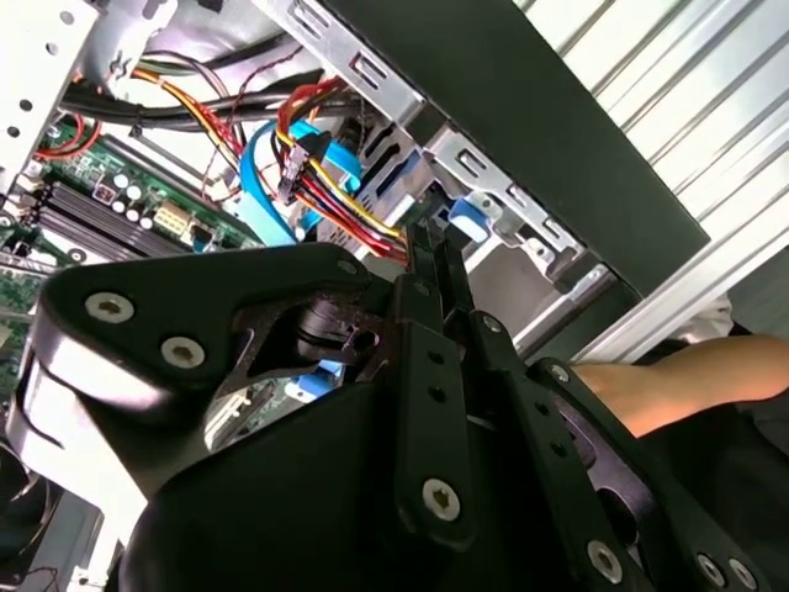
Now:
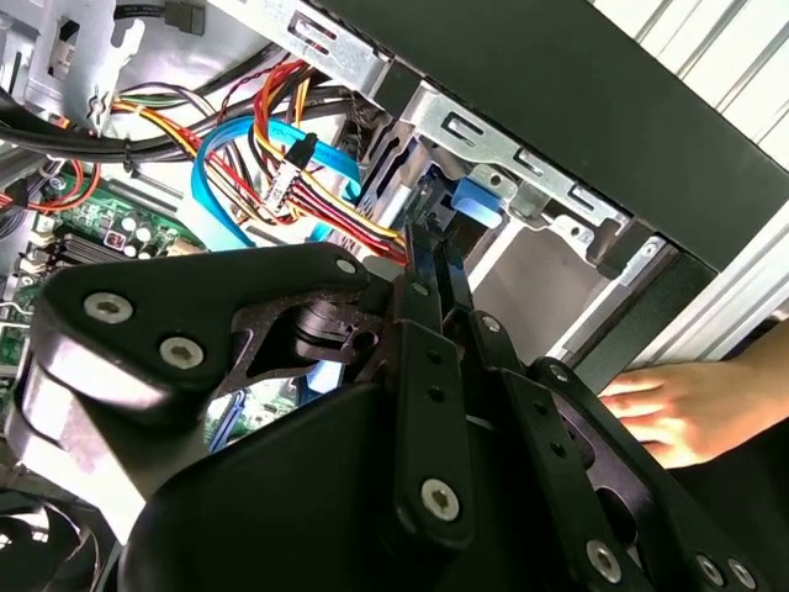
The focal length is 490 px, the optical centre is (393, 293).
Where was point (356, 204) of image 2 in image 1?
[354, 197]
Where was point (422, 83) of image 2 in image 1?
[446, 123]
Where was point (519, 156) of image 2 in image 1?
[510, 189]
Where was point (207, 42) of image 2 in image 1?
[223, 19]
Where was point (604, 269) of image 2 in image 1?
[559, 285]
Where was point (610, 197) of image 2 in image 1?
[573, 231]
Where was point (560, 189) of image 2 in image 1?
[536, 219]
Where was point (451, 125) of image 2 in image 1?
[463, 158]
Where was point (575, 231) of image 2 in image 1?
[540, 251]
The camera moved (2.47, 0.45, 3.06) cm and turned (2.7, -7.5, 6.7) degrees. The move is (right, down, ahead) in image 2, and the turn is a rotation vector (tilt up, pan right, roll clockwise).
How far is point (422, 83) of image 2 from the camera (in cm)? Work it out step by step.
Same point in image 1: (446, 123)
Lens distortion: small
Corrected for the turn = (446, 123) rotated by (-2.7, 7.5, -6.7) degrees = (492, 137)
Disparity in x = 492 - 422 = 70 px
Pixels from centre = 492 - 393 = 99 px
Depth = (focal length · move right - pixels from centre · move ahead) / disparity = (490 · 2.47 - 99 · 3.06) / 70 = (1210.3 - 302.94) / 70 = 907.36 / 70 = 13.0 cm
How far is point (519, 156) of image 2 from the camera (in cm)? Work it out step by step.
Same point in image 1: (510, 189)
Lens distortion: small
Corrected for the turn = (510, 189) rotated by (-2.7, 7.5, -6.7) degrees = (567, 192)
Disparity in x = 567 - 519 = 48 px
Pixels from centre = 567 - 393 = 174 px
Depth = (focal length · move right - pixels from centre · move ahead) / disparity = (490 · 2.47 - 174 · 3.06) / 48 = (1210.3 - 532.44) / 48 = 677.86 / 48 = 14.1 cm
